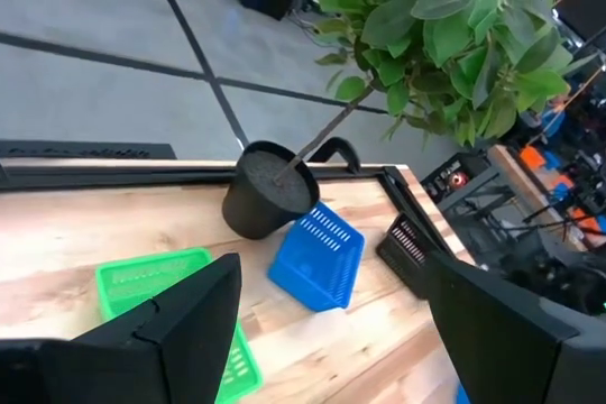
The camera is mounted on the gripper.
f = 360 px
Measured at the fingertips, my distance to the dark pot at pixel (256, 212) is 14.2 in.
